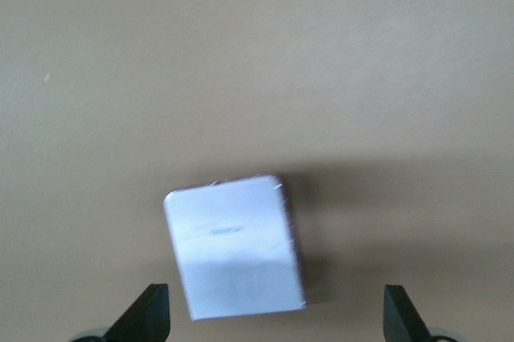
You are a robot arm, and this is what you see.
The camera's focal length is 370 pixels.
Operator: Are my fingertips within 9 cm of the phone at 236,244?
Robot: Yes
